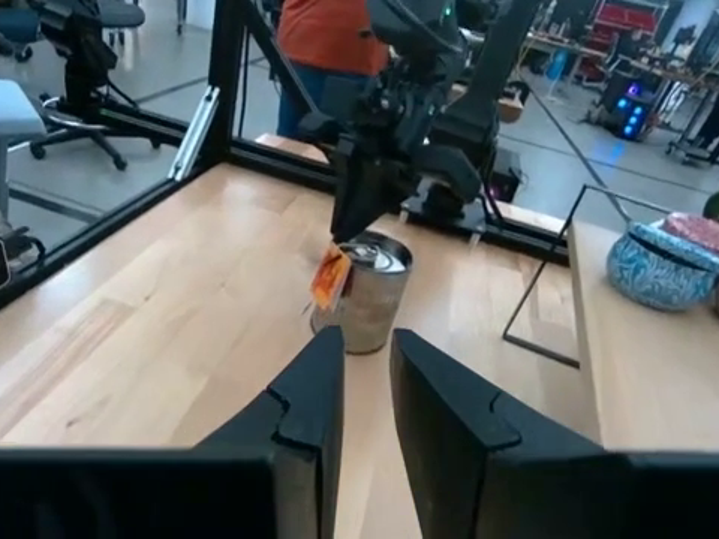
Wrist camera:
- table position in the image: <134, 330>
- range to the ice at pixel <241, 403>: no ice in view
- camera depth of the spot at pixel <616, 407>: 0.238 m
